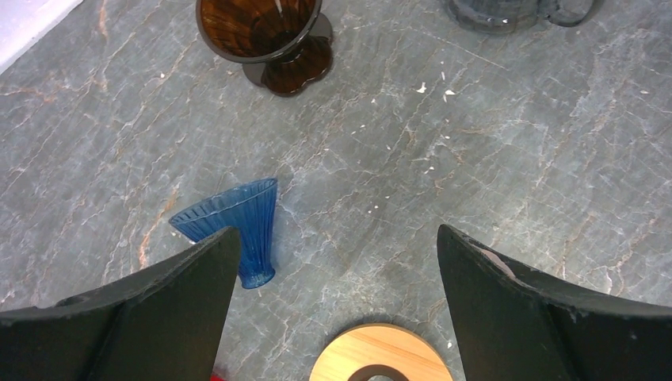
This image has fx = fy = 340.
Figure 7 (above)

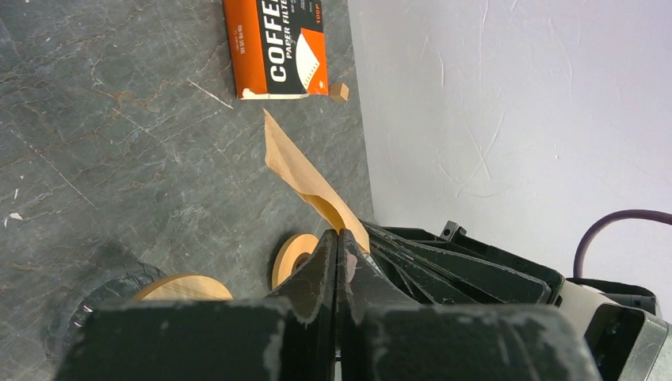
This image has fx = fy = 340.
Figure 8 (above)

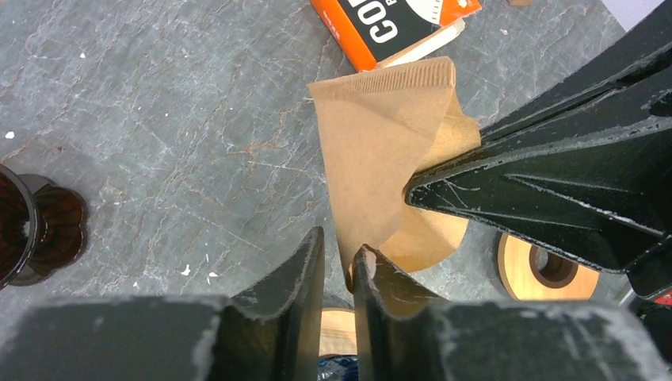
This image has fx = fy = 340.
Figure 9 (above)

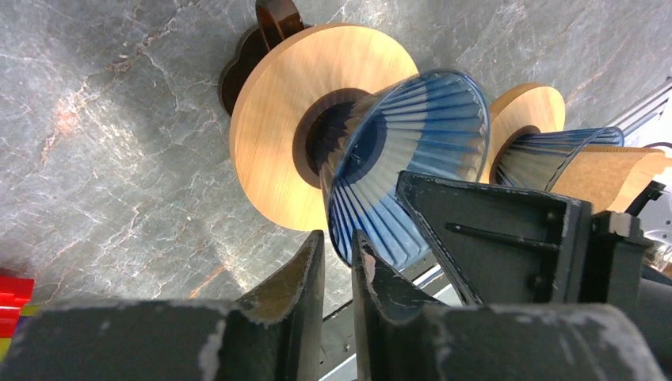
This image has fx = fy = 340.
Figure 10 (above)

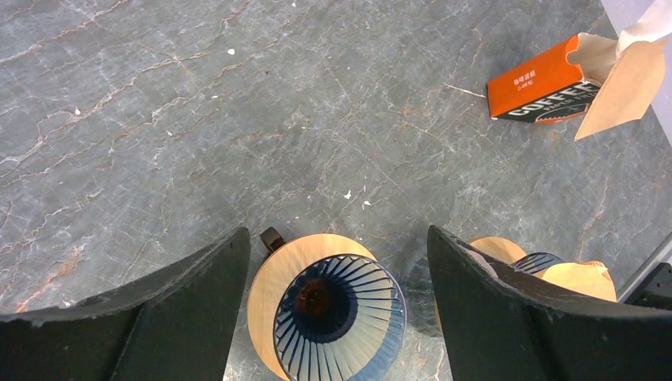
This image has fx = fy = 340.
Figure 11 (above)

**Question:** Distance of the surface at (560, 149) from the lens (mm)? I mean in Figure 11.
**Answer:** 523

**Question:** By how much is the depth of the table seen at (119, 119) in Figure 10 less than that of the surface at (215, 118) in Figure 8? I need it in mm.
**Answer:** 198

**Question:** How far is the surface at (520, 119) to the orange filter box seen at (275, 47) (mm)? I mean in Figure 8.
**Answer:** 466

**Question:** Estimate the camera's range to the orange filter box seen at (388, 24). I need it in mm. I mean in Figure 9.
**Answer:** 327

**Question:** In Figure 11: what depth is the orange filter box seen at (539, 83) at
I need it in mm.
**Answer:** 403

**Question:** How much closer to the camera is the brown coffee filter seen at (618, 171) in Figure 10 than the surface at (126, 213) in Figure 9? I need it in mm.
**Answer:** 129

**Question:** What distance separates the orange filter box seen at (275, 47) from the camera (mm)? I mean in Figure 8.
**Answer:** 411

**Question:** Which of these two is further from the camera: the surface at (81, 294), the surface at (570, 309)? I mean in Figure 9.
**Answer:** surface at (81, 294)

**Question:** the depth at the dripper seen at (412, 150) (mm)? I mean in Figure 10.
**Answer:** 202

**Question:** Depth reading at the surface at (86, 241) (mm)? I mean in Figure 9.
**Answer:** 315

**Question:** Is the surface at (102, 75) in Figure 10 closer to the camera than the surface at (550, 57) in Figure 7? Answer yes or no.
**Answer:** yes

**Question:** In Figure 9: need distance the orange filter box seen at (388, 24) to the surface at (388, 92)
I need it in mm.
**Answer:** 252

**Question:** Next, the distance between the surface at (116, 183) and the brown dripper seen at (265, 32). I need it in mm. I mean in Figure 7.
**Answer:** 225

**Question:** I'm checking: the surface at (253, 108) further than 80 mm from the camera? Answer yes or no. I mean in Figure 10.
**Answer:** yes

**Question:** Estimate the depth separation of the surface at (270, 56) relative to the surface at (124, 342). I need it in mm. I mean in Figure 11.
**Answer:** 322

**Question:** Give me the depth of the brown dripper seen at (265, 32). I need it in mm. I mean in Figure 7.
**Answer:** 331

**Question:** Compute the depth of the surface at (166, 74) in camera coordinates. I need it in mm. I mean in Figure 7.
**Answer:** 371

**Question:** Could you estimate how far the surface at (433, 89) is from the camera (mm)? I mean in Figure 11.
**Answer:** 455

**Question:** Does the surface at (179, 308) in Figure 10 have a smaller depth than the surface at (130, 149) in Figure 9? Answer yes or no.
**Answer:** yes

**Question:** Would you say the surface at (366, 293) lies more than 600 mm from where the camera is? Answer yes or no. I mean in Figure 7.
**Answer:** no

